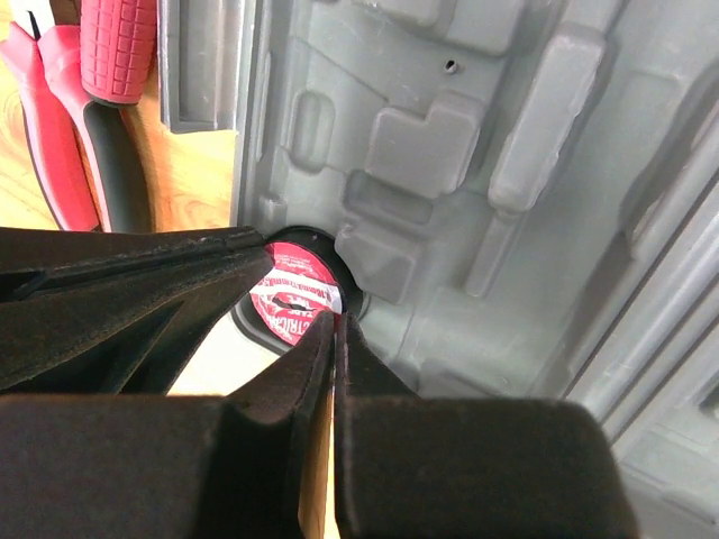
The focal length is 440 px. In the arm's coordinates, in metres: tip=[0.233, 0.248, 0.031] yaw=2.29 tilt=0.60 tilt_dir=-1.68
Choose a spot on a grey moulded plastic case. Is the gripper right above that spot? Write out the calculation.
Grey moulded plastic case: at (502, 160)
Where the gripper would land: (354, 305)
Offset right in the image ≈ 0.046 m
Offset up in the image ≈ 0.058 m
Image right, in the arm's axes = (cos(yaw), sin(yaw)) = (cos(2.29), sin(2.29)) = (-0.659, 0.752)
Image up, in the arm's axes = (-sin(yaw), cos(yaw)) = (-0.752, -0.659)
Move = offset right * image right + offset up * image up = 0.046 * (-0.659, 0.752) + 0.058 * (-0.752, -0.659) = (-0.074, -0.004) m
Target = tip + move = (0.233, 0.248) + (-0.074, -0.004) = (0.159, 0.244) m
Length of the move = sqrt((-0.074)^2 + (-0.004)^2) = 0.074 m
Lined up (within 0.02 m)? 0.074 >= 0.02, so no
